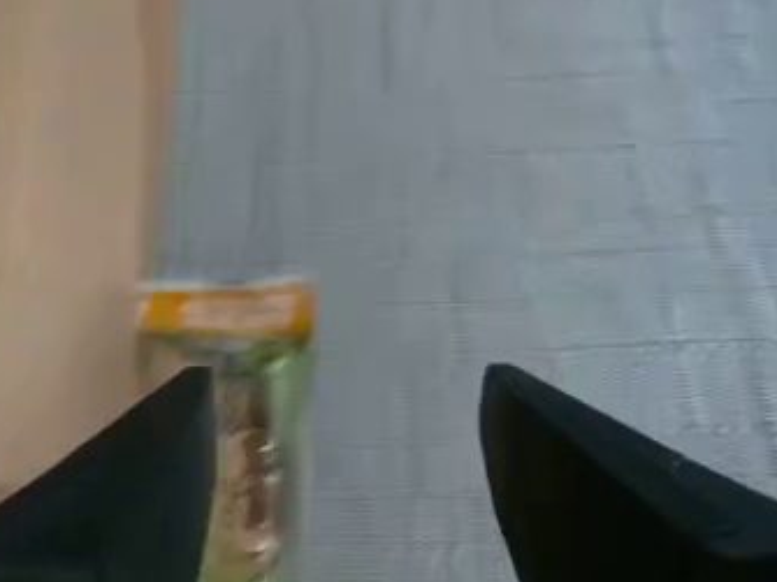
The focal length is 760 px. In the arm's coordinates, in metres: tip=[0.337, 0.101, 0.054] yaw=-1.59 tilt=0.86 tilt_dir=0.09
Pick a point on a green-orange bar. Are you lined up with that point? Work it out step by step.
Green-orange bar: pixel (247, 455)
Where the gripper would land if lowered vertically: (362, 494)
Gap right in the picture ≈ -0.023 m
Gap up in the picture ≈ 0.006 m
Picture right, in the arm's axes = (cos(yaw), sin(yaw)) = (cos(-1.59), sin(-1.59)) = (-0.019, -1.000)
Picture up, in the arm's axes = (-sin(yaw), cos(yaw)) = (1.000, -0.019)
Move = gap right × picture right + gap up × picture up = -0.023 × (-0.019, -1.000) + 0.006 × (1.000, -0.019) = (0.006, 0.023) m
Target = tip + move = (0.337, 0.101) + (0.006, 0.023) = (0.343, 0.124) m
Distance to move = √(0.006² + 0.023²) = 0.024 m
Lined up (within 0.02 m)? 0.024 ≥ 0.02, so no
